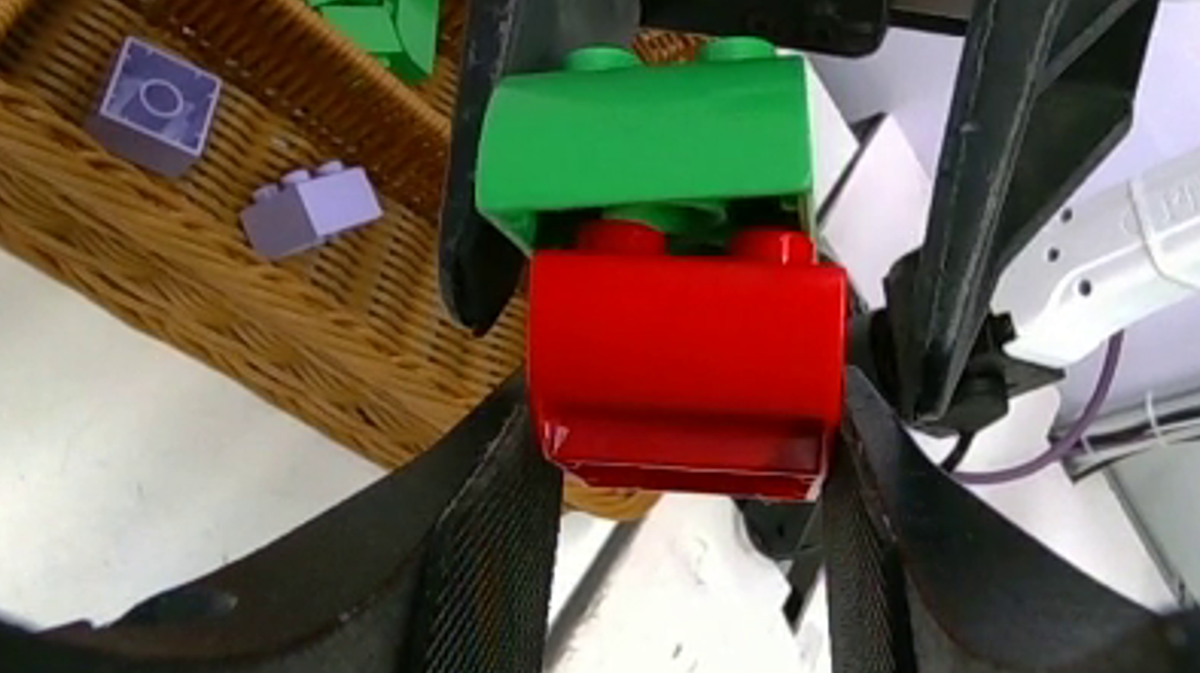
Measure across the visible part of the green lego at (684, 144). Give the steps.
Real size ≈ 3.2 cm
Opposite edges: (480, 154), (808, 138)
Size in pixels = √((808 − 480)² + (154 − 138)²) = 328 px
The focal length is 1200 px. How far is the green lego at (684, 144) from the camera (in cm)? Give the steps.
Distance = focal length × real size / size in pixels = 1200 × 3.2 / 328 = 11.7 cm
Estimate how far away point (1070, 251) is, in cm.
52.4
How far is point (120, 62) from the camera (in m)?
0.367
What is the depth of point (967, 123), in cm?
12.4
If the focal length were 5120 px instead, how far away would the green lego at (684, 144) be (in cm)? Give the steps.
Distance = focal length × real size / size in pixels = 5120 × 3.2 / 328 = 50.0 cm
